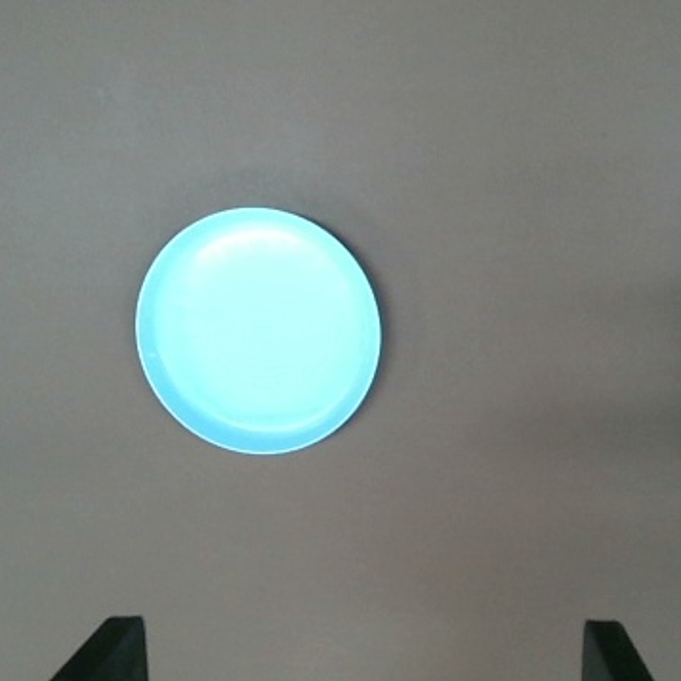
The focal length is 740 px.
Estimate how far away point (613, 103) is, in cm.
51.8
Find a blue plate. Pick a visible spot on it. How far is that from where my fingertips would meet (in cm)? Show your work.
Where the fingertips would meet: pixel (364, 661), depth ~ 16.4 cm
Blue plate: pixel (258, 311), depth ~ 55.8 cm
Ahead = object depth - fingertip depth = 55.8 - 16.4 = 39.4 cm
Right of the fingertips ~ -10.4 cm
Down from the fingertips ~ -11.5 cm
Straight-line distance = sqrt(ahead**2 + right**2 + down**2) = sqrt(39.4**2 + (-10.4)**2 + (-11.5)**2) = 42.3 cm
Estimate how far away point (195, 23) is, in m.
0.523
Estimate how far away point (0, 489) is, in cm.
60.6
